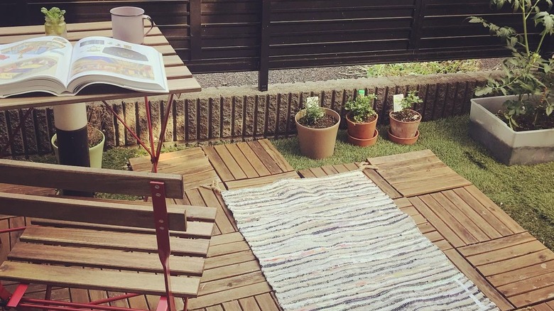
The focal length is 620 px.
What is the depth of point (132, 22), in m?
2.582
